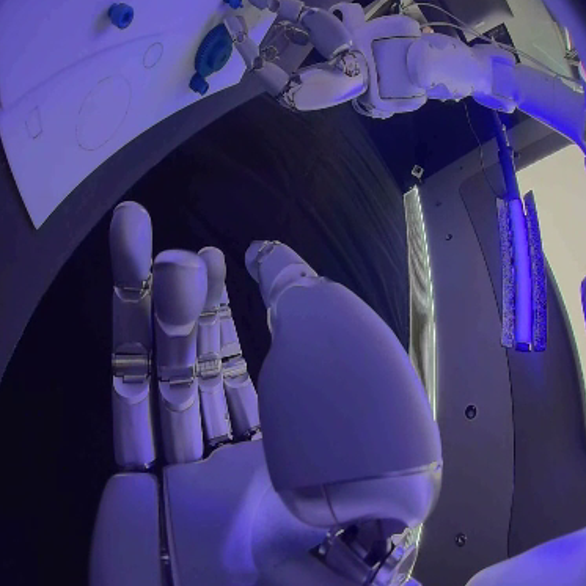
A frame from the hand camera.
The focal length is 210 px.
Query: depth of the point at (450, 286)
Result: 176.0 cm.
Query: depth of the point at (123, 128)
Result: 15.4 cm.
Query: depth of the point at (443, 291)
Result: 179.9 cm.
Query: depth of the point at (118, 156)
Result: 19.4 cm.
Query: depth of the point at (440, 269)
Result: 193.5 cm.
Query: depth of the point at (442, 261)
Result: 195.3 cm.
